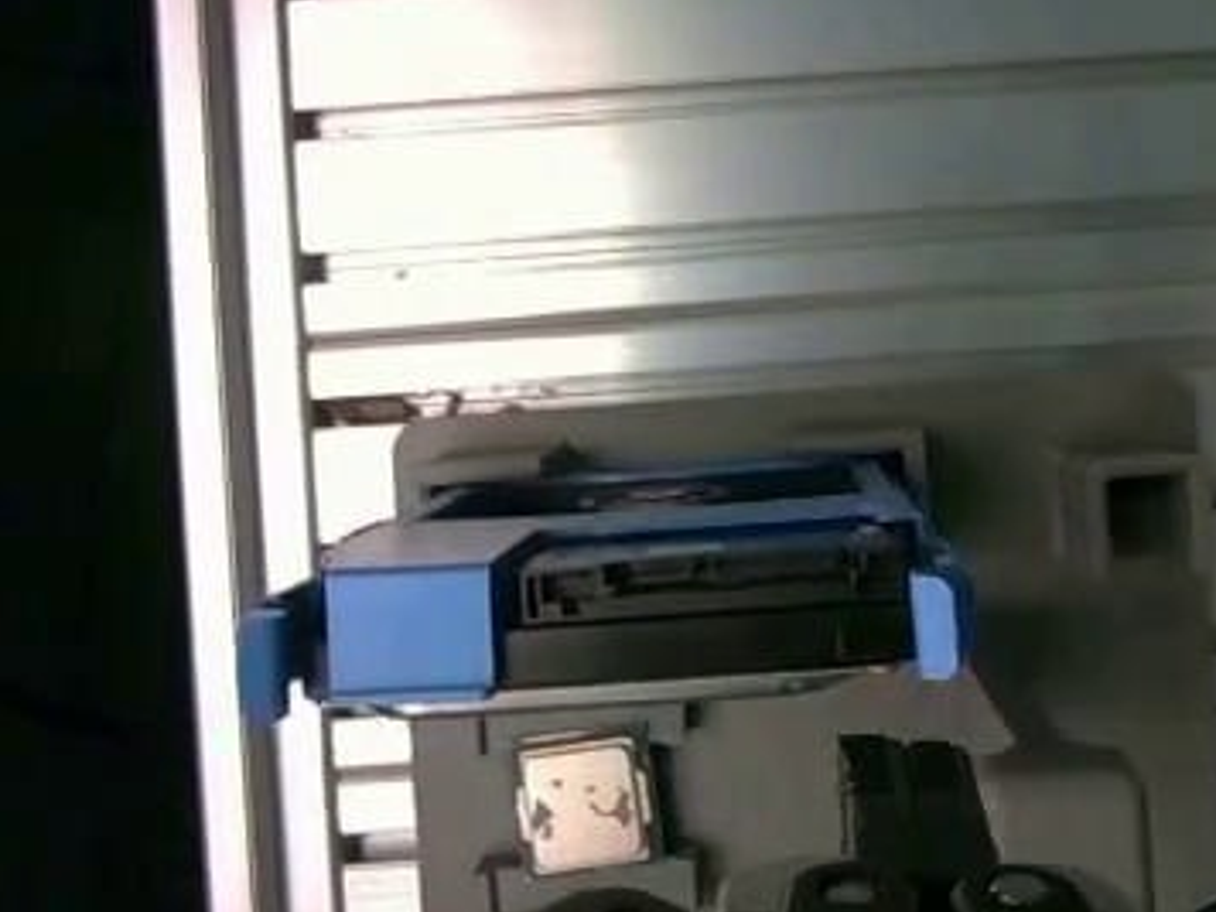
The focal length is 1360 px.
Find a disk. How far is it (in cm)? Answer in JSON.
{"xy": [626, 606], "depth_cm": 21.5}
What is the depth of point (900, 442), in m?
0.332
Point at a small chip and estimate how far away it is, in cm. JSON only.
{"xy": [575, 800], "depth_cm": 34.7}
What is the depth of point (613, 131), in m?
0.373
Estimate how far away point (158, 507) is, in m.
1.176
